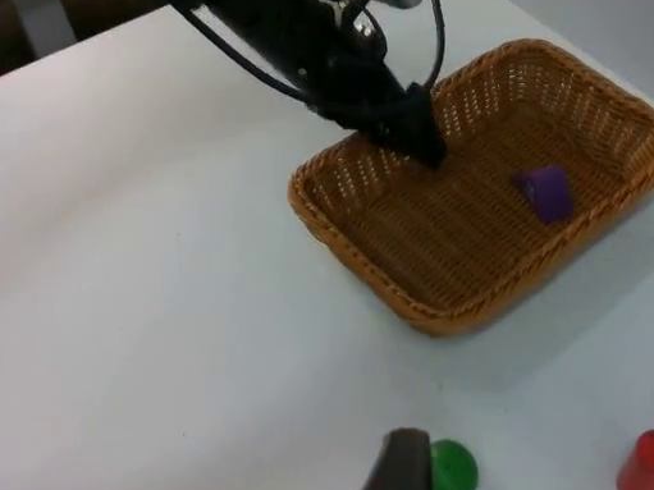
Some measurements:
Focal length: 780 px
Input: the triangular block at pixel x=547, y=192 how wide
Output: Roughly 3.9 centimetres
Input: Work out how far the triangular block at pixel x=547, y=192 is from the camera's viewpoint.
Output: Roughly 66.3 centimetres
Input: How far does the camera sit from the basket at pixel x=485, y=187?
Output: Roughly 69.8 centimetres
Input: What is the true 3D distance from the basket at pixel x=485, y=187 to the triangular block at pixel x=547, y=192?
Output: Roughly 6.0 centimetres
